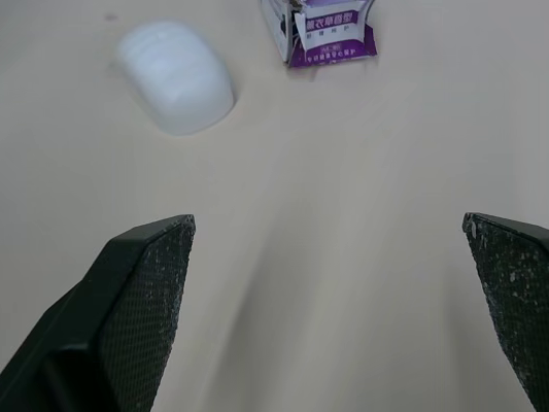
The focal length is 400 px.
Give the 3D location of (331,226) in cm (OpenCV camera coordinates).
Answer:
(2.3, 0.8, 16.5)

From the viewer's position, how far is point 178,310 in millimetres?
94

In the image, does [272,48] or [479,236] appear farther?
[272,48]

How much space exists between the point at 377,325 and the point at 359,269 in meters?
0.022

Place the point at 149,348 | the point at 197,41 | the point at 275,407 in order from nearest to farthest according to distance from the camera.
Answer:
the point at 149,348 → the point at 275,407 → the point at 197,41

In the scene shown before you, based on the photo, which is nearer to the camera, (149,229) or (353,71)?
(149,229)

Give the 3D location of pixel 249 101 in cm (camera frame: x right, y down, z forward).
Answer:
(-1.3, -5.4, 20.8)

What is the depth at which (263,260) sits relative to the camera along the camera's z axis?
0.158m

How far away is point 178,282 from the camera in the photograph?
95 mm

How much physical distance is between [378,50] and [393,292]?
0.142 metres

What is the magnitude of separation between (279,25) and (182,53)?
5.5 centimetres

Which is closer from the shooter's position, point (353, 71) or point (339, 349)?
point (339, 349)

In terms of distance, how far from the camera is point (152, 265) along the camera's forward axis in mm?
76

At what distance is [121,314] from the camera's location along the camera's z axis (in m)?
0.064

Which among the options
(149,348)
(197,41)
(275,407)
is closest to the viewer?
(149,348)

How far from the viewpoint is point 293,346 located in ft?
0.463

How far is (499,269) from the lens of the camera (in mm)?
86

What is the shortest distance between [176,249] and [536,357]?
0.077m

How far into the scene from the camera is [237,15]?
241mm

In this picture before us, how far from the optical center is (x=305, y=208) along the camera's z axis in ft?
0.557

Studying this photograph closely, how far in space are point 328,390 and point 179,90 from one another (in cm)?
13.9

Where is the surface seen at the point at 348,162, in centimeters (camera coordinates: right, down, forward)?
(3.4, -2.0, 18.3)
